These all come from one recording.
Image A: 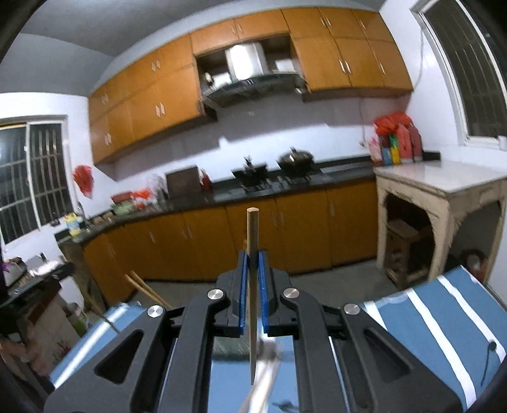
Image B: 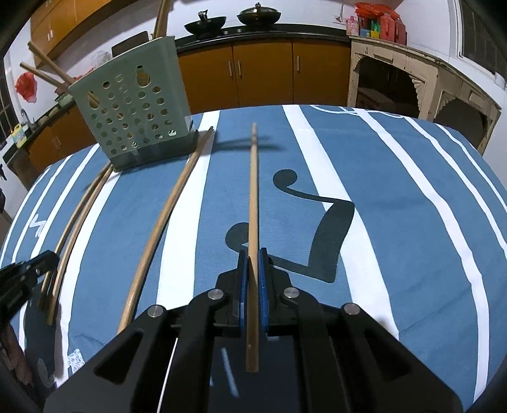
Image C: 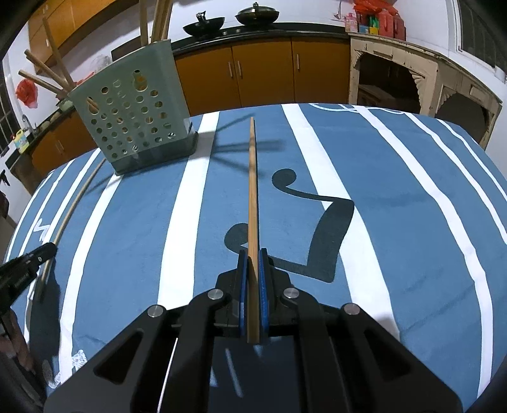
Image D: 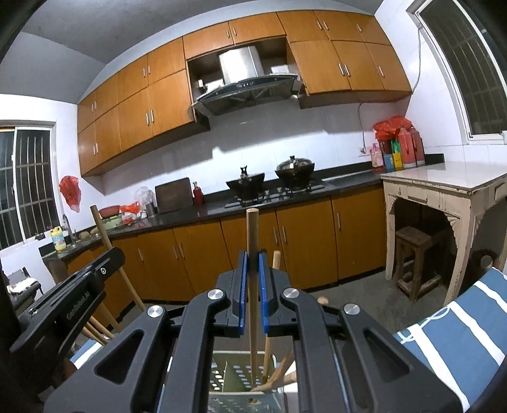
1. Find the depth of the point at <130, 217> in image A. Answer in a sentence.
From where the picture was taken, the point at <130, 217> in image A is about 1.69 metres away.
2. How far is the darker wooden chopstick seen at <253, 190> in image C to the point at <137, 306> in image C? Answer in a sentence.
The real-world distance between the darker wooden chopstick seen at <253, 190> in image C and the point at <137, 306> in image C is approximately 0.14 metres.
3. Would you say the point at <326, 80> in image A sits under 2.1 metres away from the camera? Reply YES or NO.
YES.
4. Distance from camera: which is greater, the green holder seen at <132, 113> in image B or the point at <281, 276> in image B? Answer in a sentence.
For the green holder seen at <132, 113> in image B versus the point at <281, 276> in image B, the deeper object is the green holder seen at <132, 113> in image B.
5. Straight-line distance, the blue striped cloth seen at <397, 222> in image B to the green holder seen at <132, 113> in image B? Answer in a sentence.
The green holder seen at <132, 113> in image B lies at a distance from the blue striped cloth seen at <397, 222> in image B of about 0.29 metres.
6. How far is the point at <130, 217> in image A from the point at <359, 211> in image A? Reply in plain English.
Straight-line distance, the point at <130, 217> in image A to the point at <359, 211> in image A: 2.08 metres.
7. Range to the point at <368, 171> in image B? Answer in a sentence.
The scene depth at the point at <368, 171> in image B is 0.18 metres.
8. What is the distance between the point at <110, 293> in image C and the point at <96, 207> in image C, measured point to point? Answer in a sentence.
A straight line from the point at <110, 293> in image C to the point at <96, 207> in image C would be 0.13 metres long.
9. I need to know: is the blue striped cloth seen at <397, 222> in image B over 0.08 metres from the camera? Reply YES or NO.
YES.
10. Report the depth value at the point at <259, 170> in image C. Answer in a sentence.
In camera coordinates, the point at <259, 170> in image C has a depth of 0.19 metres.
